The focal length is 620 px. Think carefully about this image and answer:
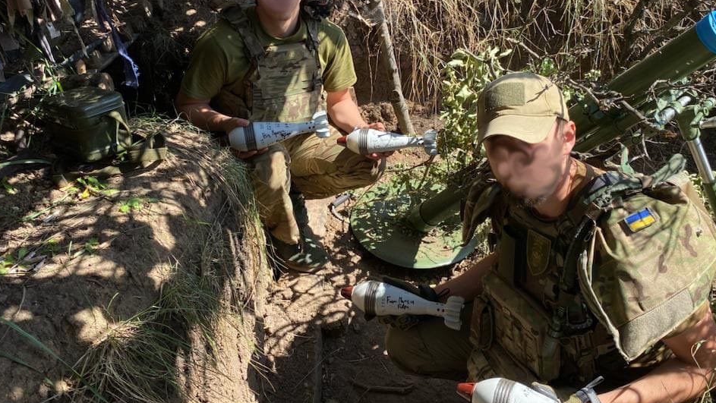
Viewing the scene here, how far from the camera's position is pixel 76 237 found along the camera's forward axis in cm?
235

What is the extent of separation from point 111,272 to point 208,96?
1.52 metres

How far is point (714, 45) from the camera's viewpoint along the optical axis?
2241 mm

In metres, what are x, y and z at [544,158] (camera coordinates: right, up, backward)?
(0.62, 0.14, -2.06)

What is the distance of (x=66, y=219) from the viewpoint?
97.0 inches

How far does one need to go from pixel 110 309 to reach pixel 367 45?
355cm

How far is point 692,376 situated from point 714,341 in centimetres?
14

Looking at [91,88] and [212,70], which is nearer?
[91,88]

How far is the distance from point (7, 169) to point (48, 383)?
1175 mm

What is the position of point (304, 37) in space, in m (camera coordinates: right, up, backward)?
(-0.31, 0.95, -3.62)

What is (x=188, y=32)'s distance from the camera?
4.04m

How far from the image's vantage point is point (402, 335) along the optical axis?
301 centimetres

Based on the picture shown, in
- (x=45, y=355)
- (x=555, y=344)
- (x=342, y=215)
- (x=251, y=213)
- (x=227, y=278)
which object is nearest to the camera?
(x=45, y=355)

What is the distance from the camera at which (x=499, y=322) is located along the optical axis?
2648 mm

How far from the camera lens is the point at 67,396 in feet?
6.21

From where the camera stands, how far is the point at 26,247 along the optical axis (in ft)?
7.50

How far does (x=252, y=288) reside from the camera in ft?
10.4

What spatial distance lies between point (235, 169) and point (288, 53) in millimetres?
808

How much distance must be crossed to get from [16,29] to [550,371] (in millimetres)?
2709

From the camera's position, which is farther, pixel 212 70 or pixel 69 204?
pixel 212 70

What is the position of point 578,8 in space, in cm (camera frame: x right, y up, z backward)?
(189, 166, -530)

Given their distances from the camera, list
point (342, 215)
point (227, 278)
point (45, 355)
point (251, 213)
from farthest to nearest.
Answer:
point (342, 215), point (251, 213), point (227, 278), point (45, 355)
